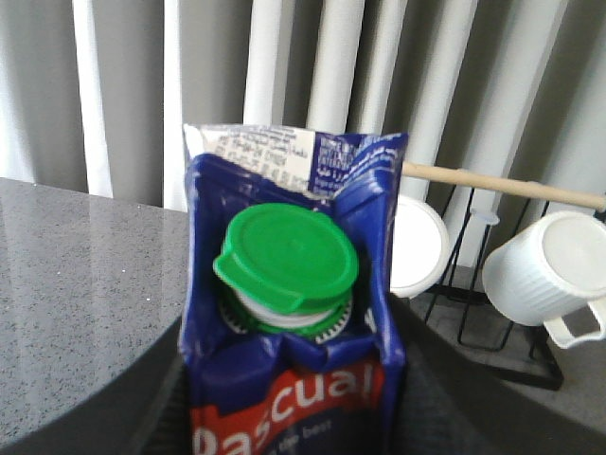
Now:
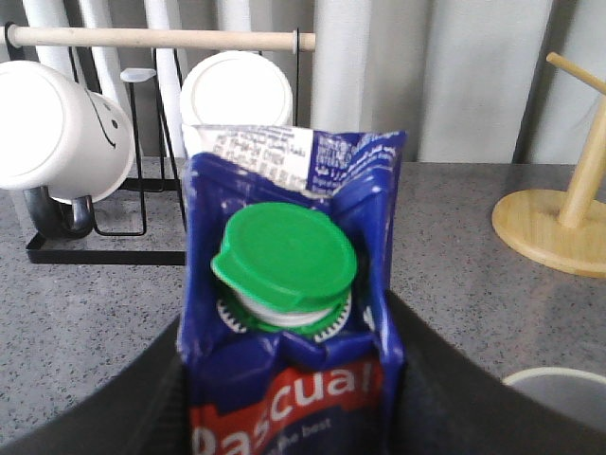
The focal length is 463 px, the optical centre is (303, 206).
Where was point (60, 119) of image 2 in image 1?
[435, 250]
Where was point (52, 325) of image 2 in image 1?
hidden
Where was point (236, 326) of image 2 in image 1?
moved
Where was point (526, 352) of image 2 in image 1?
out of view
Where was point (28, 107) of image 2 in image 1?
[406, 235]
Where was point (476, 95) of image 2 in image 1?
out of view
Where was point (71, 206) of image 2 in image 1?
hidden
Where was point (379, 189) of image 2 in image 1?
moved
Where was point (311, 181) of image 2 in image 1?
moved
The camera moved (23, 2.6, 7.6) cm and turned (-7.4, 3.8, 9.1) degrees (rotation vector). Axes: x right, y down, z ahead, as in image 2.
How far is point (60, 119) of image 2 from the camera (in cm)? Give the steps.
In image 1: (435, 250)
Lens distortion: small
Without the rotation = (435, 250) rotated by (7.4, -3.8, -9.1) degrees = (403, 171)
Disparity in x = 403 − 60 = 343 px
Pixels from centre = 403 − 303 = 100 px
Depth = (focal length × move right − pixels from centre × move ahead) / disparity = (463 × 23 − 100 × 7.6) / 343 = (10649 − 760) / 343 = 9889 / 343 = 28.8 cm
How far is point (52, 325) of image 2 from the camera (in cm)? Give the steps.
In image 1: hidden, so can't triangulate
Depth by eye ≈ 33.2 cm
